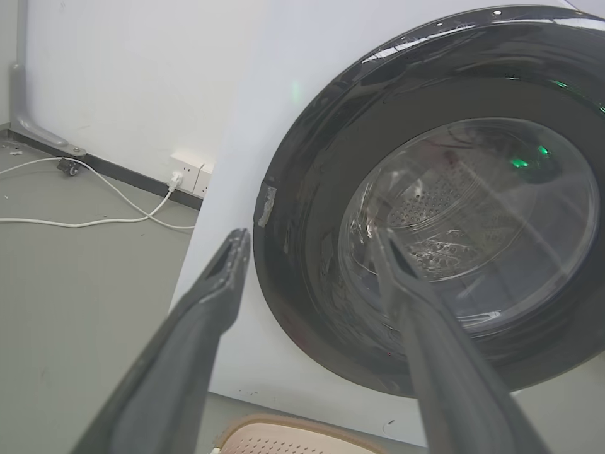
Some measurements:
camera-to-wall socket at pixel [189, 176] distance (inches):
41
distance from camera to the spot at [524, 338] (inches):
16
the spot at [109, 188] depth value (inches):
40
closest between the spot at [329, 306] and the spot at [276, 355]:
spot at [329, 306]
distance from the wall socket at pixel [189, 176] to the spot at [590, 210] (inches):
40
